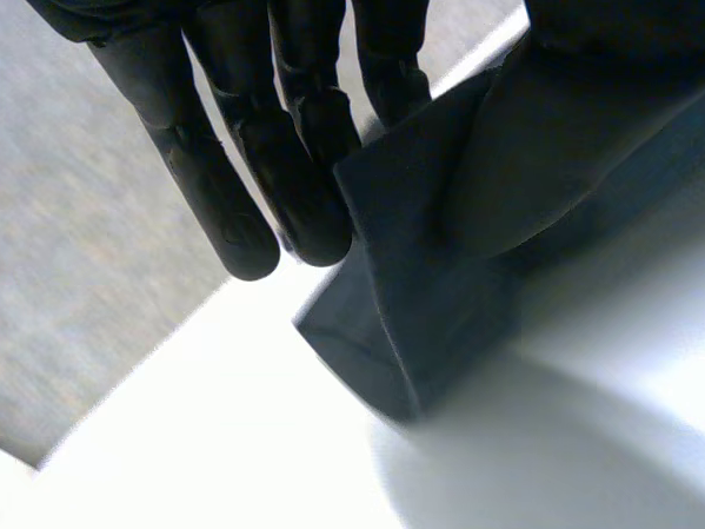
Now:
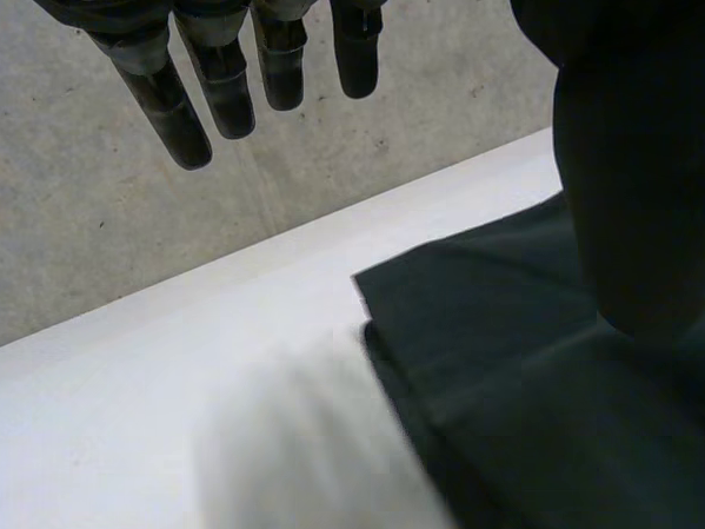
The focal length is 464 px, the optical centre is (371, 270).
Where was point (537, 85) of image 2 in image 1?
out of view
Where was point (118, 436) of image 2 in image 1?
[293, 371]
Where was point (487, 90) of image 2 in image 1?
out of view
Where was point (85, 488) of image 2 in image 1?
[289, 415]
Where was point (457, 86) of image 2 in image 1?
out of view
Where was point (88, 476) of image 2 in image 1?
[286, 406]
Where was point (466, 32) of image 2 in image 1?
out of view
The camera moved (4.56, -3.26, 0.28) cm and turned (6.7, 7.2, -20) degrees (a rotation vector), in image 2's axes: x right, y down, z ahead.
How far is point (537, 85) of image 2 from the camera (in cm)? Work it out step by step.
Match in image 1: out of view, so can't triangulate
Depth by eye: about 86.2 cm
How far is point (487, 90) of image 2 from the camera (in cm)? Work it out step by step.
Match in image 1: out of view, so can't triangulate
Depth by eye: about 81.5 cm
